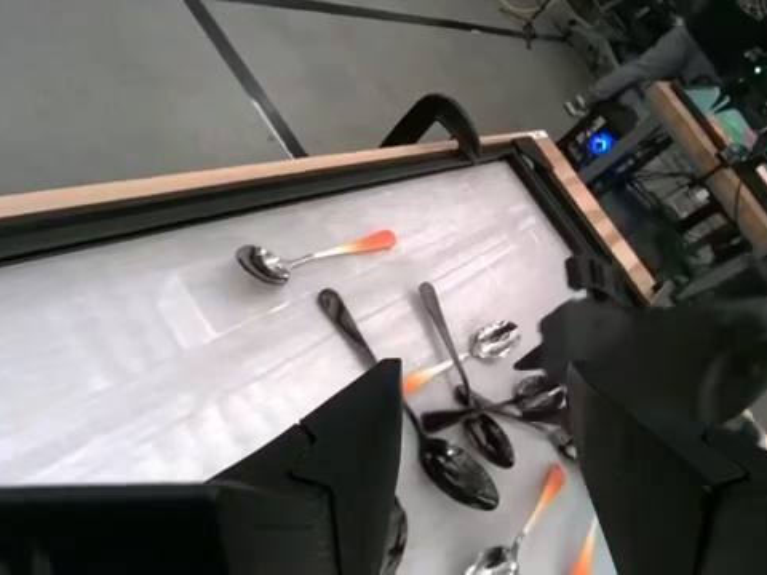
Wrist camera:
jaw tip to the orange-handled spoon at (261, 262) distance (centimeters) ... 29.5
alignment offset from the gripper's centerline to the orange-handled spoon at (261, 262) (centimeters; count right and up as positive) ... (-13.7, -5.0)
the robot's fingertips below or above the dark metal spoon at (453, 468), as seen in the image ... above
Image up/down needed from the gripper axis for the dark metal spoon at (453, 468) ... down
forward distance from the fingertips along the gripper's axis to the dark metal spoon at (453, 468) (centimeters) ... 21.8
